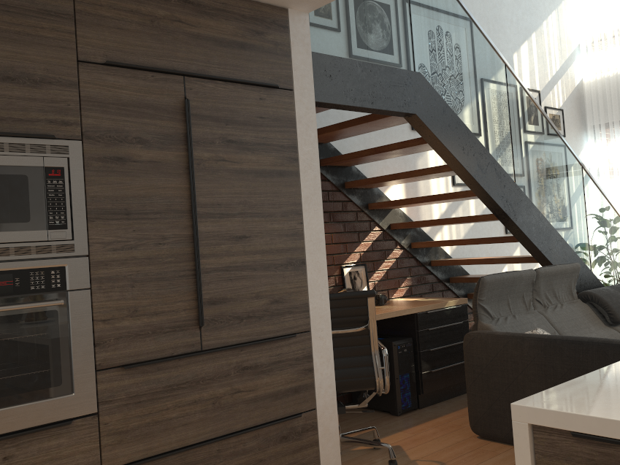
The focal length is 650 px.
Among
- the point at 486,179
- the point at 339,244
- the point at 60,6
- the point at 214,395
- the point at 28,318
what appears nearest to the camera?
the point at 60,6

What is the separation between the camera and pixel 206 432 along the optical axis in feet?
8.74

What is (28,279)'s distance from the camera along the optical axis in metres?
2.25

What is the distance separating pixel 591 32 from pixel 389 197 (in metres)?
4.18

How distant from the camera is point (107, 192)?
8.03ft

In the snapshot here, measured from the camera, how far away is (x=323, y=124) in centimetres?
507

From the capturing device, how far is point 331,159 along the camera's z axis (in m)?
4.91

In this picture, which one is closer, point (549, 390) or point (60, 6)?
point (549, 390)

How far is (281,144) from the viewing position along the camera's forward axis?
3020 mm

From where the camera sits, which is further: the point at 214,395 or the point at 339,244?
the point at 339,244

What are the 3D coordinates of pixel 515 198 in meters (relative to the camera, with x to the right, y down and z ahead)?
(1.46, -0.24, 4.60)

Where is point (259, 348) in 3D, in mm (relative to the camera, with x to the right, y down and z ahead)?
(-222, 512, 2864)

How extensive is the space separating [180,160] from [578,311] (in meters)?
3.31

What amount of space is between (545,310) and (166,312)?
2924 millimetres

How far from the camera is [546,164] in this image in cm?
501

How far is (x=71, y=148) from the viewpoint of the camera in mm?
2367

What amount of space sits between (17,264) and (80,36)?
88cm

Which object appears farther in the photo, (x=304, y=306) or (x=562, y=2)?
(x=562, y=2)

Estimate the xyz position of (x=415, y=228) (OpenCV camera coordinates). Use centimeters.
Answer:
(92, -4, 566)

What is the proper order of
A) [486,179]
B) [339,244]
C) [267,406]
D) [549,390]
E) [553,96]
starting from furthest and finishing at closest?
1. [553,96]
2. [339,244]
3. [486,179]
4. [267,406]
5. [549,390]

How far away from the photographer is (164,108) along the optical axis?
2627mm

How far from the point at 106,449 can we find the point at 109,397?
0.19 meters

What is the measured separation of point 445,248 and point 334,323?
2.73 meters
